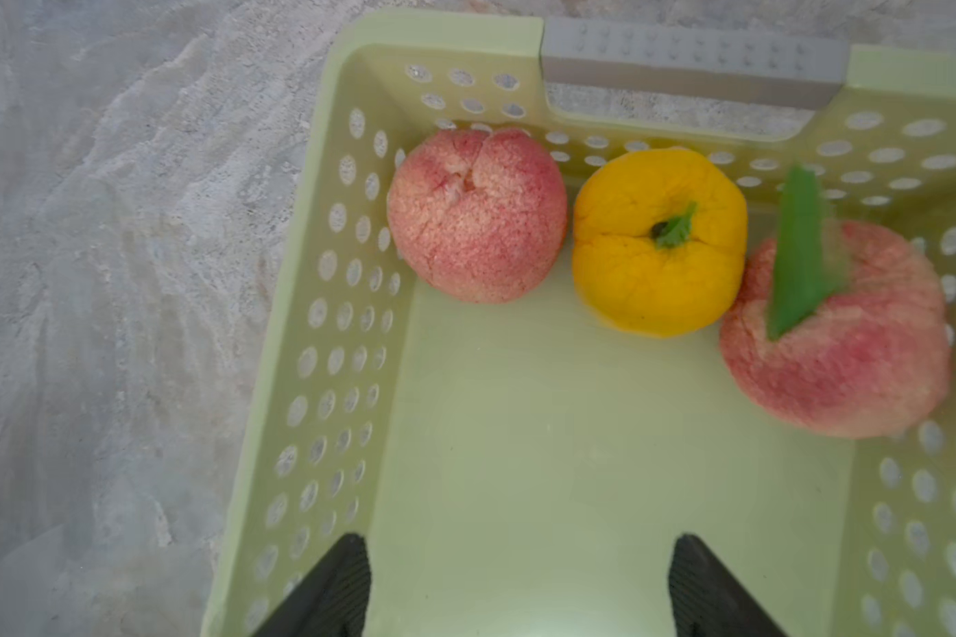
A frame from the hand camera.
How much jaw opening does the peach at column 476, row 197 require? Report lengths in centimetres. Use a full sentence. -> The true width of the peach at column 476, row 197 is 6.4 centimetres.
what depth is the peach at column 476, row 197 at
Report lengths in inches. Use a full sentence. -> Seen from the camera, the peach at column 476, row 197 lies at a depth of 6.3 inches.
